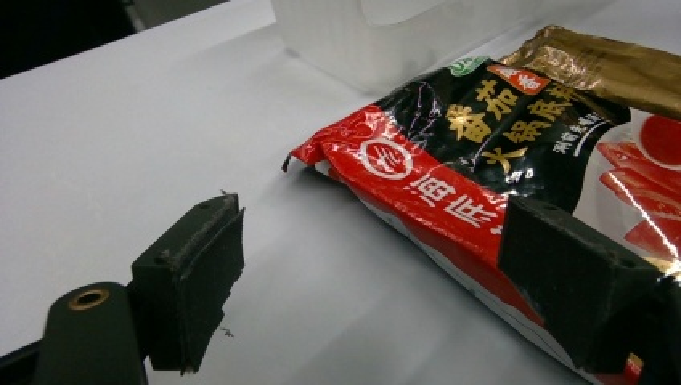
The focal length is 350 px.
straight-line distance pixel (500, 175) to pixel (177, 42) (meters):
0.320
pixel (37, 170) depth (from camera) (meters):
0.216
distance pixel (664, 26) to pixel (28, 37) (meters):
1.610
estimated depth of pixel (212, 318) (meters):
0.072
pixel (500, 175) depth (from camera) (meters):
0.155
